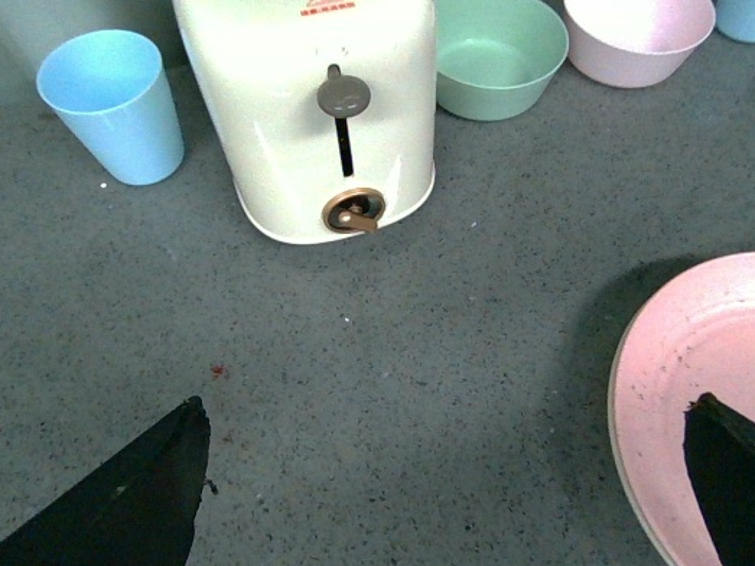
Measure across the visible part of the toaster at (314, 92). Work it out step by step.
Physical size ≈ 12.4 cm
Edge pixels: (201, 92), (435, 92)
Size in the image = 435 − 201 = 234 px
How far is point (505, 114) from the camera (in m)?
0.45
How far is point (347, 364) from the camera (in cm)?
35.4
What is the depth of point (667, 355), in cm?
34.0
